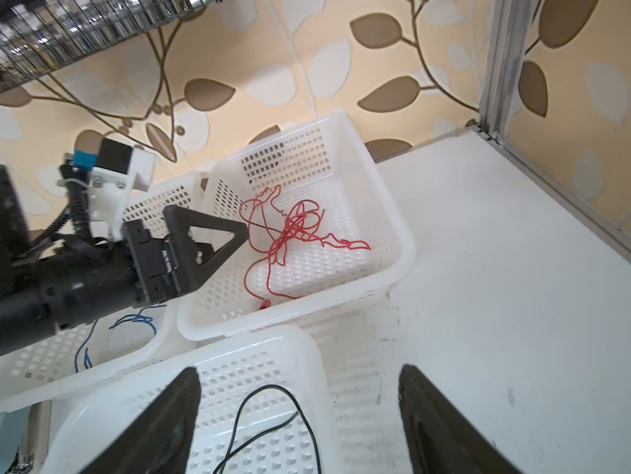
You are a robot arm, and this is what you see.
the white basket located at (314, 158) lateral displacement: Right by 3.6 centimetres
